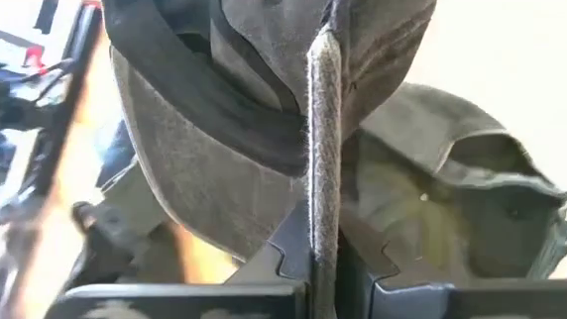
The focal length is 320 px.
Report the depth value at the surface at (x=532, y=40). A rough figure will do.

22 cm

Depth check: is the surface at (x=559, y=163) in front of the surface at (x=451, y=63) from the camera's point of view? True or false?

True

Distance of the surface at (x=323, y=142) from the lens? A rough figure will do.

7 cm

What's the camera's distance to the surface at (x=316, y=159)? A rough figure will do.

7 cm

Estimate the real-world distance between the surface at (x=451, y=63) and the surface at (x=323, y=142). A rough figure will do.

23 cm

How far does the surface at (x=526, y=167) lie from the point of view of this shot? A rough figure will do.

21 cm

